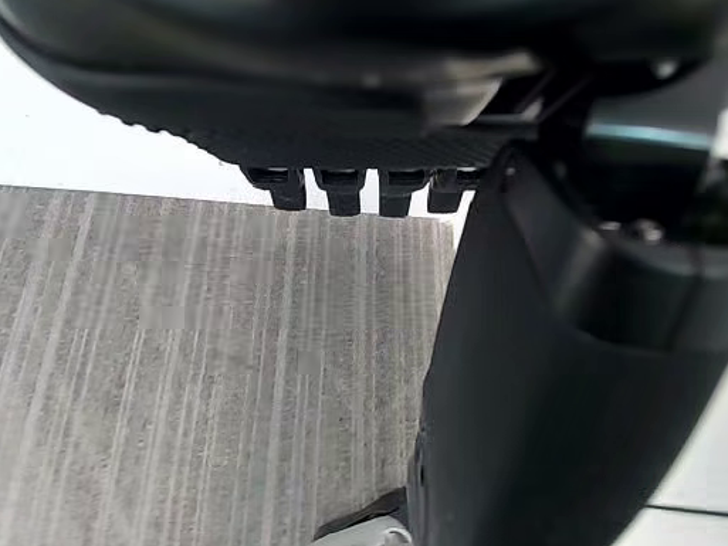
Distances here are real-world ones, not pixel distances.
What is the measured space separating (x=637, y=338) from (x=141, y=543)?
652 millimetres

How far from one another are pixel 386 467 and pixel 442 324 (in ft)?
1.90

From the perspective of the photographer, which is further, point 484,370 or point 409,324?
point 409,324

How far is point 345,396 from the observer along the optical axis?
61.1 centimetres

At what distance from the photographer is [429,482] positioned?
0.07m

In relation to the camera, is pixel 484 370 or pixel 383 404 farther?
pixel 383 404

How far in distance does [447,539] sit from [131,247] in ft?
2.30

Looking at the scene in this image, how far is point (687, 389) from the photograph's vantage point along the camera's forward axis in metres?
0.04

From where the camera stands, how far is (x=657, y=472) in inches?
2.02

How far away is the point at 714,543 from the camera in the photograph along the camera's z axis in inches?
8.76

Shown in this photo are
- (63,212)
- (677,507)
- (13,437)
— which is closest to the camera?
(677,507)

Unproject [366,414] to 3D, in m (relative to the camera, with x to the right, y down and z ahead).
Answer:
(0.006, 0.205, 0.605)

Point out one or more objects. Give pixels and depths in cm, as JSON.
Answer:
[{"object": "floor", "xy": [145, 387], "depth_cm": 58.3}]

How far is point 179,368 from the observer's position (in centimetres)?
59.8

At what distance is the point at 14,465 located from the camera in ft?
1.74

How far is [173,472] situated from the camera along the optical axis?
549mm

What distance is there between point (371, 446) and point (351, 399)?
0.07 metres

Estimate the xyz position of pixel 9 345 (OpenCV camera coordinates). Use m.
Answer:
(-0.492, 0.101, 0.582)
